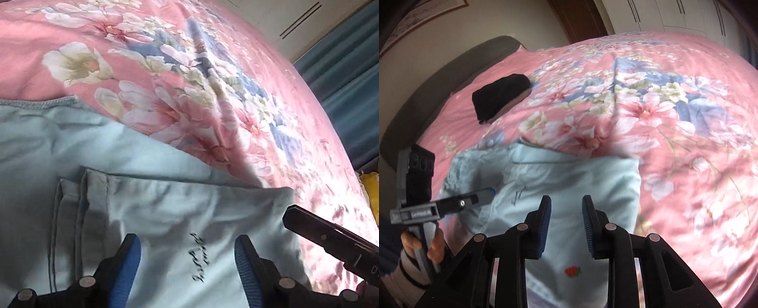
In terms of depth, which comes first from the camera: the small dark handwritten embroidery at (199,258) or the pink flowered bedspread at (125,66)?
the small dark handwritten embroidery
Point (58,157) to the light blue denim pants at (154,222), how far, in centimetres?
around 7.5 centimetres
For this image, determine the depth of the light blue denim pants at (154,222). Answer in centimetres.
around 13.8 centimetres
